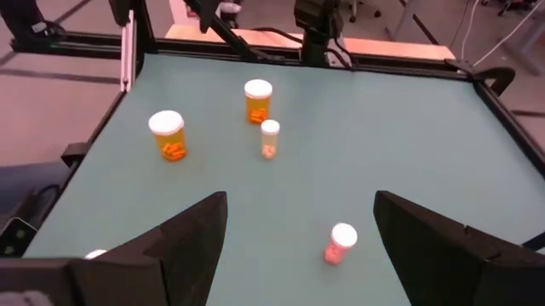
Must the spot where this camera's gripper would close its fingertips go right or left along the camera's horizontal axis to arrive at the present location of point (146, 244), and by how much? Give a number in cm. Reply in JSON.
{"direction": "left", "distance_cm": 4.0}

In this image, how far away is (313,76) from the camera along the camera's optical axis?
0.58 m

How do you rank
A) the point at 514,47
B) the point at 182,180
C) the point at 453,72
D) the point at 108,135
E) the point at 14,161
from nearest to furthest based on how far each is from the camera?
1. the point at 182,180
2. the point at 108,135
3. the point at 453,72
4. the point at 14,161
5. the point at 514,47

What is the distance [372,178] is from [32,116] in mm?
2018

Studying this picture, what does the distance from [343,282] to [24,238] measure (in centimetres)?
36.3

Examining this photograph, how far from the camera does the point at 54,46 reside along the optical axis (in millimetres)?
581

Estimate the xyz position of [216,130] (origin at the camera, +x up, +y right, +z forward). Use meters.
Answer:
(0.040, -0.096, 0.464)

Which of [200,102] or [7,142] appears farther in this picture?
[7,142]

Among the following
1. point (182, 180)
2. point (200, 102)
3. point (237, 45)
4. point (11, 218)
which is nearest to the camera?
point (11, 218)

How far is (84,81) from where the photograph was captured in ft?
6.18

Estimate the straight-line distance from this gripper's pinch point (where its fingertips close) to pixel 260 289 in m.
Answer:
0.24

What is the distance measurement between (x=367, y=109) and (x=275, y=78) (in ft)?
0.64

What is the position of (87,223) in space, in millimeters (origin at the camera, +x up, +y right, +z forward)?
(-86, -231, 338)

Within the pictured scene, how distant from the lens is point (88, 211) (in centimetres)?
34.9

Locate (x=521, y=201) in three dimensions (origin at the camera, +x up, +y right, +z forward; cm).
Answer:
(-7.1, 37.5, 41.2)

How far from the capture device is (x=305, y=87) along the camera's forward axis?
554mm

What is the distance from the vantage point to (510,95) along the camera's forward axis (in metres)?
2.17

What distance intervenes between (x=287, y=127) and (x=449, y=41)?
118.28 inches

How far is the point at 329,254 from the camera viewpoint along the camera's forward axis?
1.042 feet

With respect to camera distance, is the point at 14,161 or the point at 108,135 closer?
the point at 108,135

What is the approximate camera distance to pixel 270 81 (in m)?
0.56

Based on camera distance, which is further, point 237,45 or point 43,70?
point 43,70

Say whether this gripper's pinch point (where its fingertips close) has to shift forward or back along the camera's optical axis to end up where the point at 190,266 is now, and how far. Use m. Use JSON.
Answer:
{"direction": "back", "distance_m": 0.037}

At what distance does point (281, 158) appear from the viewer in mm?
433

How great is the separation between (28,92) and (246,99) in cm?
206.4

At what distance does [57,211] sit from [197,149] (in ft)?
0.64

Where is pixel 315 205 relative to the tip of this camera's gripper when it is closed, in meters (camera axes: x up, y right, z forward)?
(-0.052, 0.047, 0.273)
